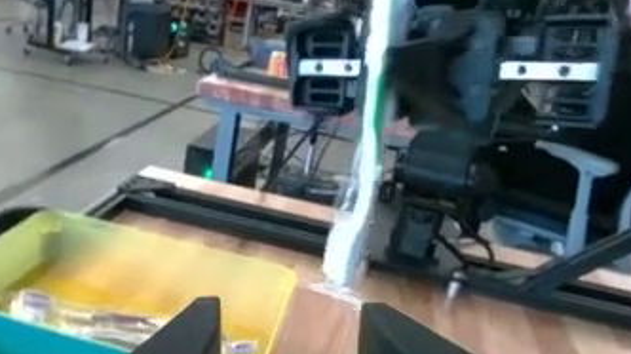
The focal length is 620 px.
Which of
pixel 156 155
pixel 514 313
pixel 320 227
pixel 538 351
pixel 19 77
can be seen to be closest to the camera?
pixel 538 351

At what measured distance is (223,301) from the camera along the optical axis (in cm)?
57.5

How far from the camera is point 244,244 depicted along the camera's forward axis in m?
0.76

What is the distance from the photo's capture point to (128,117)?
180.86 inches

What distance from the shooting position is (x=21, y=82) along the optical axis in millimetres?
4975

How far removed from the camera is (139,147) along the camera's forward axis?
3902 mm

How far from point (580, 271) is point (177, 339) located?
746 mm

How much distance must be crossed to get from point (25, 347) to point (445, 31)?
0.34m

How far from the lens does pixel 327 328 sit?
2.000 ft

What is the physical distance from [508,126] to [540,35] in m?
0.05

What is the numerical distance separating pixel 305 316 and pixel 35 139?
357.8cm

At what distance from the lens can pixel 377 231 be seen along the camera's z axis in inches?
31.84

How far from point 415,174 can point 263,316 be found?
0.26m

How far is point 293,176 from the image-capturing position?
2393 mm

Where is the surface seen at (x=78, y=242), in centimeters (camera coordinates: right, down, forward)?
(-23.6, 6.5, 58.5)

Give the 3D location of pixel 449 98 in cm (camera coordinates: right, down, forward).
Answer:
(7.2, -4.2, 35.4)

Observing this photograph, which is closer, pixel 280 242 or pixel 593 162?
pixel 280 242

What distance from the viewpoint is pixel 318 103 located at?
16.60 inches

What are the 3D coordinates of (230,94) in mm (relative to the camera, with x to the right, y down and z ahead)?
(-249, -236, 1785)

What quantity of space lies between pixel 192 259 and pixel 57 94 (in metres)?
4.86

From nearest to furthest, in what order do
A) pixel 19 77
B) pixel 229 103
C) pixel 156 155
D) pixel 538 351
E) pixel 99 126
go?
pixel 538 351 → pixel 229 103 → pixel 156 155 → pixel 99 126 → pixel 19 77

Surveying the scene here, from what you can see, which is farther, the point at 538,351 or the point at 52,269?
the point at 538,351

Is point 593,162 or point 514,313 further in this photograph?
point 593,162
